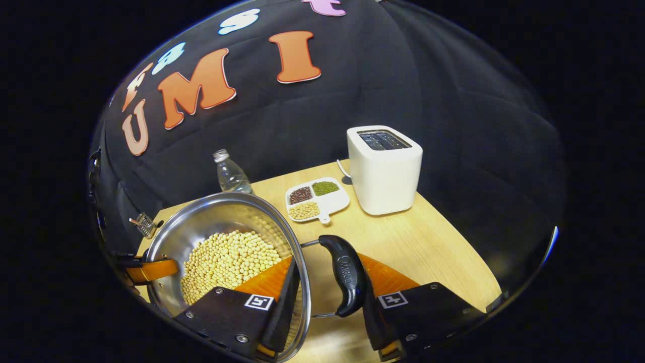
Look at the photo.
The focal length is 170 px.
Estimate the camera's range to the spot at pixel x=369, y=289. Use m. 0.073 m
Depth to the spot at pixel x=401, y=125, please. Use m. 0.597 m
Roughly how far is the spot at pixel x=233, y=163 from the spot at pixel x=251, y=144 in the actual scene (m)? 0.305 m
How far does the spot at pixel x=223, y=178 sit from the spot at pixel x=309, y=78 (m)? 0.466 m
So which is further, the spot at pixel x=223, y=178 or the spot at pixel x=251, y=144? the spot at pixel x=251, y=144
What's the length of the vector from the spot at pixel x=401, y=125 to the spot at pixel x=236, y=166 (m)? 0.655 m
